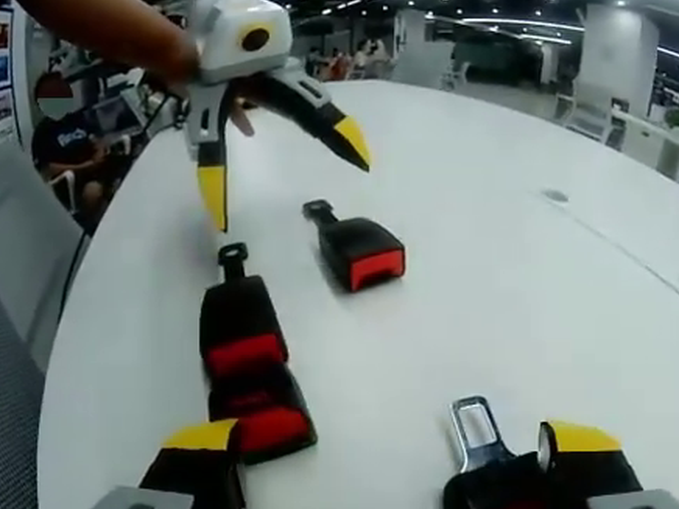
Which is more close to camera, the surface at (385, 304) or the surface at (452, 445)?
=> surface at (452, 445)
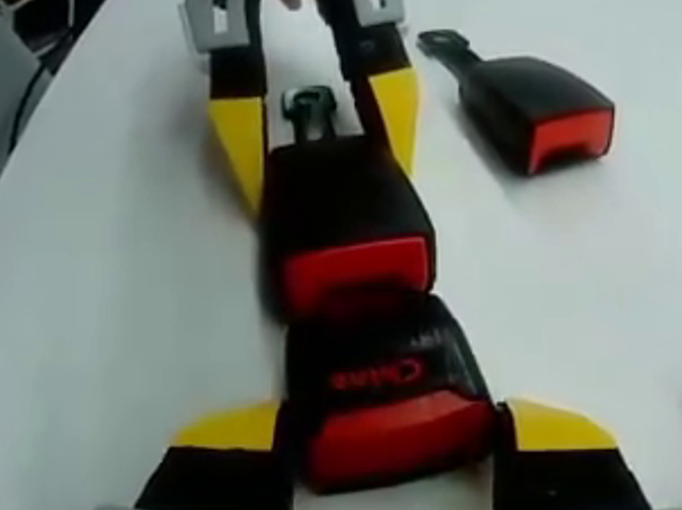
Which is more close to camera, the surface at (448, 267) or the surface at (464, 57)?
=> surface at (448, 267)
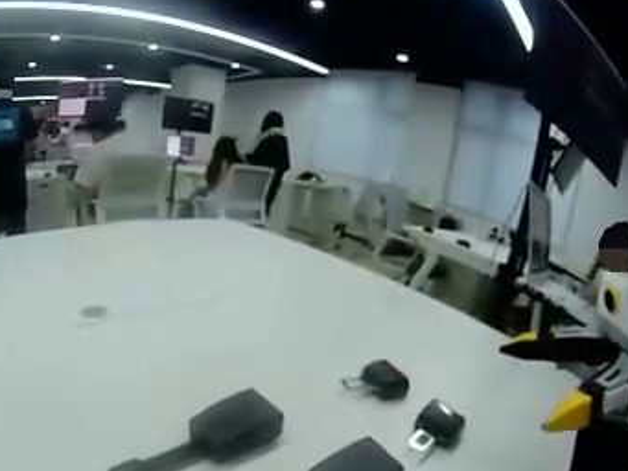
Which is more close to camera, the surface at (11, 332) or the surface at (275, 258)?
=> surface at (11, 332)
